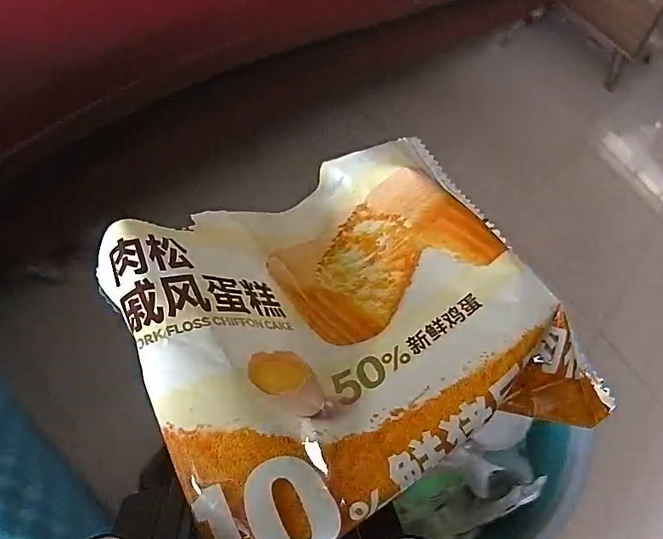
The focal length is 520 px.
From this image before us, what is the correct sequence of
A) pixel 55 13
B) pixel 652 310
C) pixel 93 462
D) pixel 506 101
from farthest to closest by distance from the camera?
pixel 506 101, pixel 652 310, pixel 93 462, pixel 55 13

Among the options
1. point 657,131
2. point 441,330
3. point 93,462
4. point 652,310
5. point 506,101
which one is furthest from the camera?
point 657,131

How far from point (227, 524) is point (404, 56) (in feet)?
3.323

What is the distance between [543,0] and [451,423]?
1.589 metres

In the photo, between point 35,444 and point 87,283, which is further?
point 87,283

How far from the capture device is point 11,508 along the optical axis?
14.0cm

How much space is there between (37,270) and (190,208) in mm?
265

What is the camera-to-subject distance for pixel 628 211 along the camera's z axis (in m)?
1.161

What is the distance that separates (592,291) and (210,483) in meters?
1.046

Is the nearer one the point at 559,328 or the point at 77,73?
the point at 559,328

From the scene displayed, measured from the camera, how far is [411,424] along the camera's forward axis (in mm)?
93

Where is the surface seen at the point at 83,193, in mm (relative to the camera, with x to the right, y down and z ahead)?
(-297, -98, 581)

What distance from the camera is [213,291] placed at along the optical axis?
10.2 cm

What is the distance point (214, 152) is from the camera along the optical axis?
741 mm

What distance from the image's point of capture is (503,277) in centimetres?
11.2

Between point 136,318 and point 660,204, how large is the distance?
149.9 cm

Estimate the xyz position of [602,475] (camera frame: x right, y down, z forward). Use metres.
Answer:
(0.471, 0.327, 0.749)

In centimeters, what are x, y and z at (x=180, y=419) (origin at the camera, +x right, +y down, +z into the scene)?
(-2.6, 2.6, 8.6)

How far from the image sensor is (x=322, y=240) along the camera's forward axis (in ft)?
0.421

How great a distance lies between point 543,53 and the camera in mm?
1507

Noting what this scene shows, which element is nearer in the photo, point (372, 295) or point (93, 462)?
point (372, 295)

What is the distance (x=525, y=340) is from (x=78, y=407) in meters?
0.654

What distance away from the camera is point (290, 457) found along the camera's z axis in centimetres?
8.3
